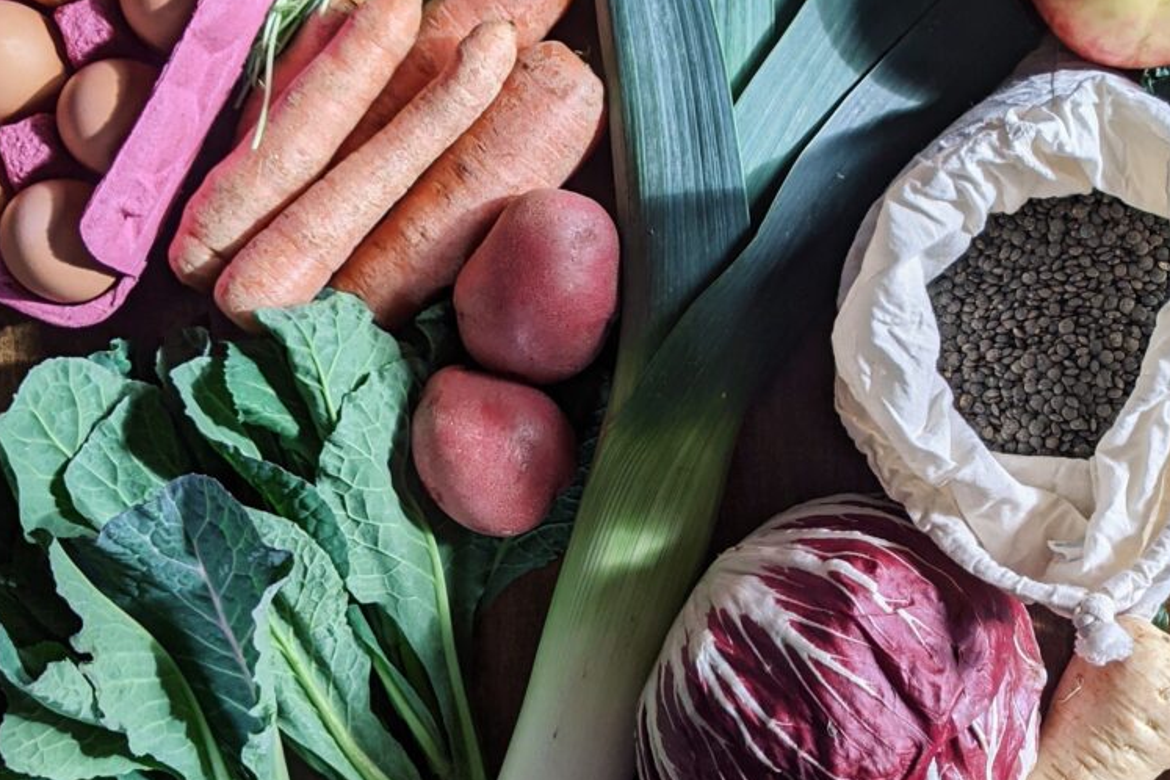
Using depth, how far is the orange carrot at <365, 185> from the leek at <691, 373>? Reply in plain English. -> 5.4 inches
longest dimension the orange carrot at <365, 185>
Reply in plain English. -> Approximately 5.6 inches.
